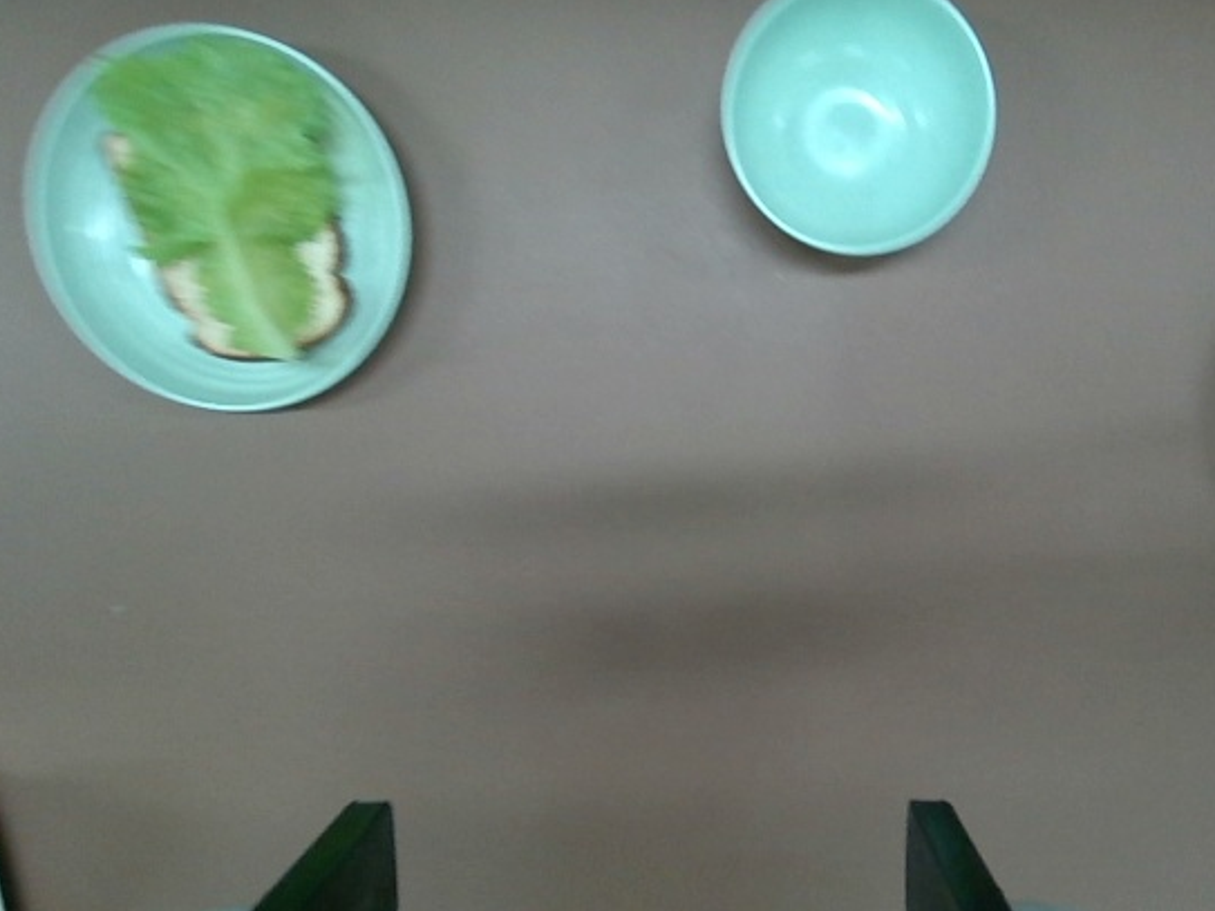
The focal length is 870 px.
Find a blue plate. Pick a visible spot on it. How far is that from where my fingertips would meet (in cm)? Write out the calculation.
Where the fingertips would meet: at (652, 821), depth ≈ 16.4 cm
Blue plate: at (101, 283), depth ≈ 47.4 cm
Ahead = object depth - fingertip depth = 47.4 - 16.4 = 31.0 cm
Right of the fingertips ≈ -32.4 cm
Down from the fingertips ≈ -17.8 cm
Straight-line distance = √(ahead² + right² + down²) = √(31.0² + (-32.4)² + (-17.8)²) = 48.2 cm
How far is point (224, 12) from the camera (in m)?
0.464
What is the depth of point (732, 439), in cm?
50.3
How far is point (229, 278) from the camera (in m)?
0.454
